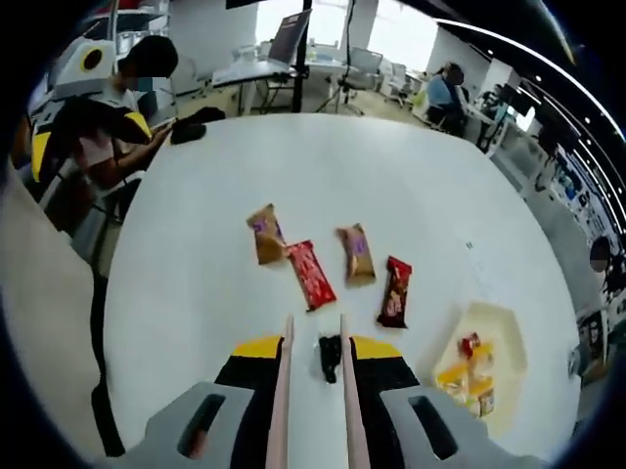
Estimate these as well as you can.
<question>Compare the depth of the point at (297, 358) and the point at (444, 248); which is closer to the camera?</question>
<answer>The point at (297, 358).</answer>
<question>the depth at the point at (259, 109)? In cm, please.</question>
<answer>223.7 cm.</answer>
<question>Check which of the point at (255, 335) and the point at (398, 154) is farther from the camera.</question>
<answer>The point at (398, 154).</answer>
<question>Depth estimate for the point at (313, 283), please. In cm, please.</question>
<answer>21.9 cm.</answer>
